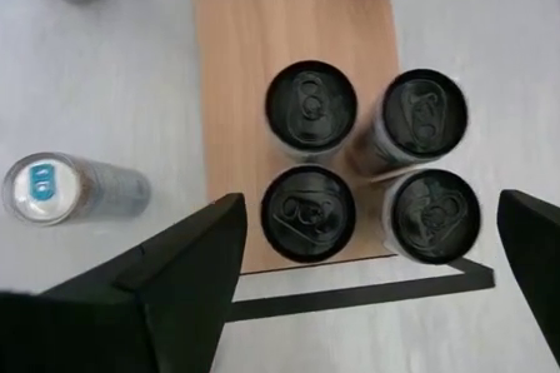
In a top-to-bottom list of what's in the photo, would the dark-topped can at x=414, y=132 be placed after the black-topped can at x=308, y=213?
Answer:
no
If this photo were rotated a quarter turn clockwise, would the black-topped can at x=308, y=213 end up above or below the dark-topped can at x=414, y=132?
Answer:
above
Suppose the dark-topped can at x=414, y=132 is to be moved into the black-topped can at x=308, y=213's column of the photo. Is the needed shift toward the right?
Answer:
no
